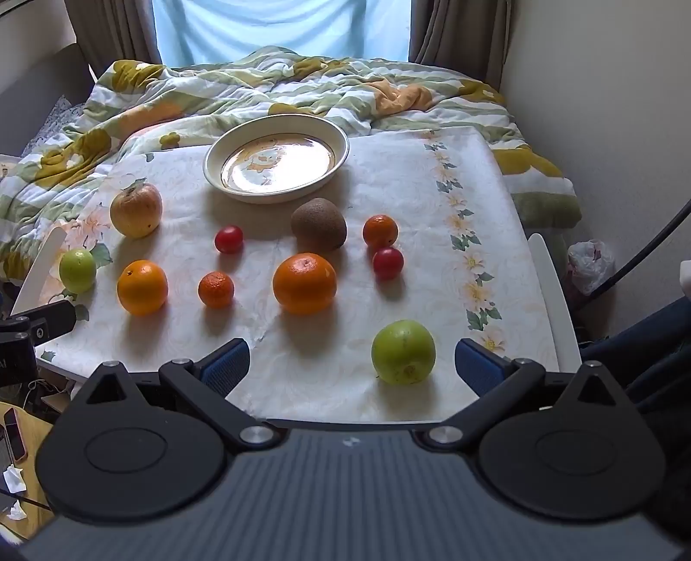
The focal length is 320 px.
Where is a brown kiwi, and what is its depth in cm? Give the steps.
Pixel: (318, 225)
Opposite edges: (309, 200), (328, 253)
Size in pixels = √((328 - 309)² + (253 - 200)²) = 56 px
Real size ≈ 5.9 cm
Distance = focal length · real size / size in pixels = 320 · 5.9 / 56 = 33.7 cm
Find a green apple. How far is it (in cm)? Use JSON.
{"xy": [404, 352], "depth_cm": 23.3}
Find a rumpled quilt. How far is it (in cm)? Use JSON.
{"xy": [302, 82], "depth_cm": 105.0}
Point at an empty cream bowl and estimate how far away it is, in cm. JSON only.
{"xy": [276, 157], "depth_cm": 43.7}
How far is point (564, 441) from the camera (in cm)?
4.6
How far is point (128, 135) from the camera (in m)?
0.822
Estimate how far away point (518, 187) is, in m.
0.582
